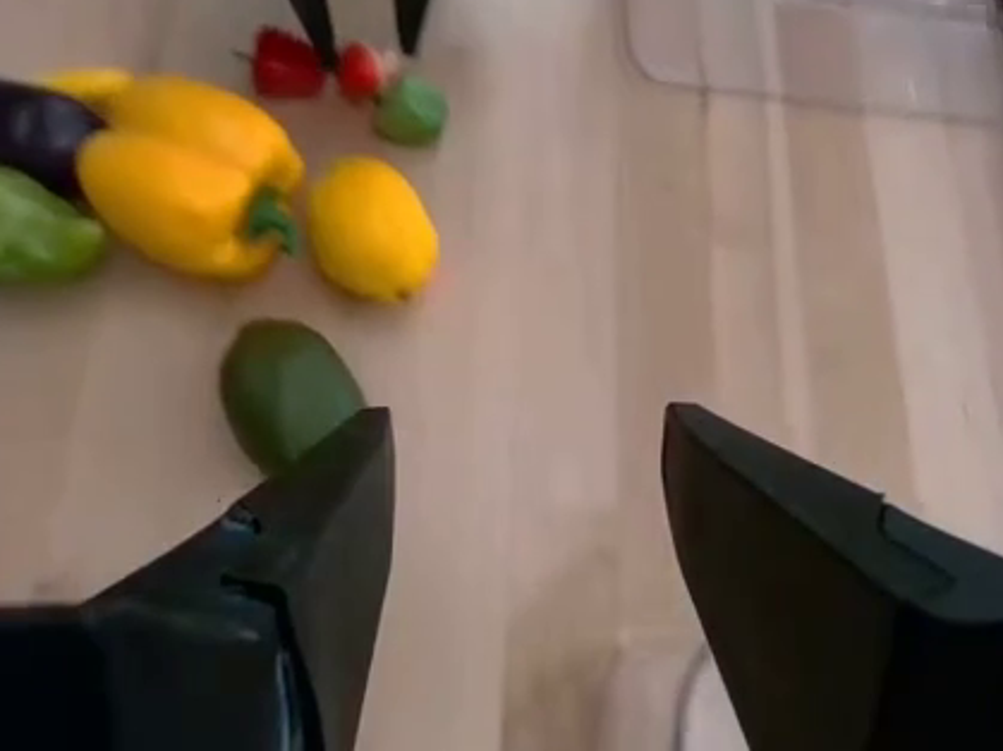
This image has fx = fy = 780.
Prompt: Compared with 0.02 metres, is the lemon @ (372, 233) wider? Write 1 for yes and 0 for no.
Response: 1

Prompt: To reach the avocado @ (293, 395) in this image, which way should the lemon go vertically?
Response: down

